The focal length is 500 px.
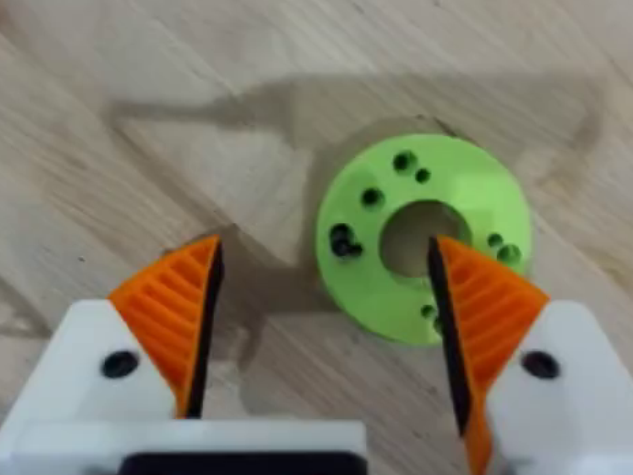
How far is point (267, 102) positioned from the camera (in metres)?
0.21

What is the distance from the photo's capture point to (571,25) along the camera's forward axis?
0.21 m

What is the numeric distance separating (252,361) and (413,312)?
0.260 ft

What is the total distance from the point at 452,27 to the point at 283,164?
9.1cm

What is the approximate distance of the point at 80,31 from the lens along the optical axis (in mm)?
205

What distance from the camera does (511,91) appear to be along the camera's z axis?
0.21 metres

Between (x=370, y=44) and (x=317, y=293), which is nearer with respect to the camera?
(x=370, y=44)

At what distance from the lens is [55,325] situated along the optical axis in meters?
0.23

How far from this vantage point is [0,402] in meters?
0.24

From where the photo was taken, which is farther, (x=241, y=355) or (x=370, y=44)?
(x=241, y=355)

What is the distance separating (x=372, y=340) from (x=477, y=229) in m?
0.07

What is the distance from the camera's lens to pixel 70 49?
20.6 cm

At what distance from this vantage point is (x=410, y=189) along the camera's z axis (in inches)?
7.82

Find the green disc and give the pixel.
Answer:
(422, 240)

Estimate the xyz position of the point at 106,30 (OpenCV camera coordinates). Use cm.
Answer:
(-8.7, -8.6, 20.5)

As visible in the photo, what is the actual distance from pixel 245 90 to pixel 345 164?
0.05 meters

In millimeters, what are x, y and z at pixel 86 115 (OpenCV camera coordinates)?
(-98, -52, 211)

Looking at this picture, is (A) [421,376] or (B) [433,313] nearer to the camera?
(B) [433,313]
